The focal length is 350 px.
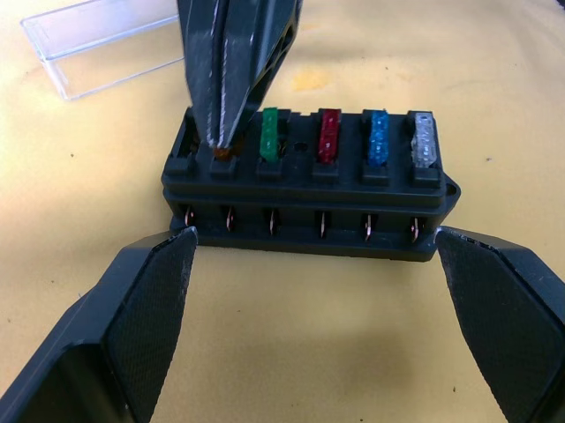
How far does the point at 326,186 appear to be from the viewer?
0.110 meters

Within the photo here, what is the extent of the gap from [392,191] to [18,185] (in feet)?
0.480

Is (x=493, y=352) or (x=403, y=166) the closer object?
(x=493, y=352)

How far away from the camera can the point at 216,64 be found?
93 millimetres

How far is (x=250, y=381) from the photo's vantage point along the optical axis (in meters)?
0.104

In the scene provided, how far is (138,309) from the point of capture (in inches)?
2.57

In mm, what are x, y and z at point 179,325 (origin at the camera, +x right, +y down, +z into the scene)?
(-25, 28, 84)

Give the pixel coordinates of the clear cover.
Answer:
(106, 43)

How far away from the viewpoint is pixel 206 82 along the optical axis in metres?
0.094

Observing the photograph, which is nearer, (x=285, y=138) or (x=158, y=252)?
(x=158, y=252)

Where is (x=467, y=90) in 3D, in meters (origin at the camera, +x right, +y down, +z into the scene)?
(0.096, -0.061, 0.179)

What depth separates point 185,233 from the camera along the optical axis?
0.306 ft

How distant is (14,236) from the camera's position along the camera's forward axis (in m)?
0.129

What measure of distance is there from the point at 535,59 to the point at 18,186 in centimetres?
26.8

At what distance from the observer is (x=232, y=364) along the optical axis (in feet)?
0.349

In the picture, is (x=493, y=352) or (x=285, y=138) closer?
(x=493, y=352)

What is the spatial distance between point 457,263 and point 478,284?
0.035 feet

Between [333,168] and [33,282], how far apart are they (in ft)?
0.356

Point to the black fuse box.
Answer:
[310, 202]
